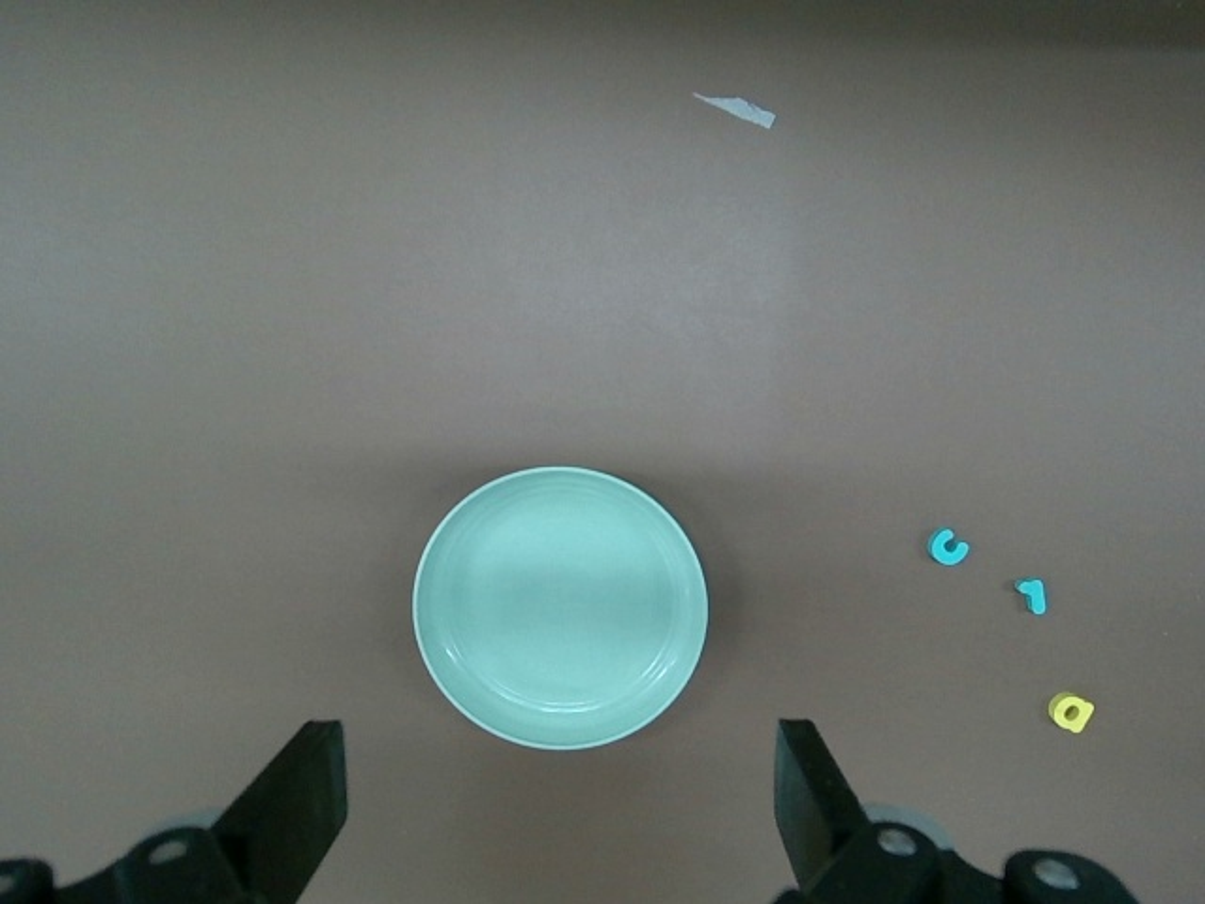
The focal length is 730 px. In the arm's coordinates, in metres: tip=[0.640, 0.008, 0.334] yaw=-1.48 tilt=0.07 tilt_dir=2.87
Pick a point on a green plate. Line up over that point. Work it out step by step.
Green plate: pixel (562, 592)
Where the gripper would land: (605, 478)
Offset right in the picture ≈ -0.033 m
Offset up in the picture ≈ -0.083 m
Picture right, in the arm's axes = (cos(yaw), sin(yaw)) = (cos(-1.48), sin(-1.48)) = (0.091, -0.996)
Picture up, in the arm's axes = (-sin(yaw), cos(yaw)) = (0.996, 0.091)
Move = offset right × picture right + offset up × picture up = -0.033 × (0.091, -0.996) + (-0.083) × (0.996, 0.091) = (-0.086, 0.025) m
New position = tip + move = (0.640, 0.008) + (-0.086, 0.025) = (0.554, 0.033) m
Length of the move = √((-0.086)² + 0.025²) = 0.090 m
Already lined up (within 0.02 m)? 0.090 ≥ 0.02, so no
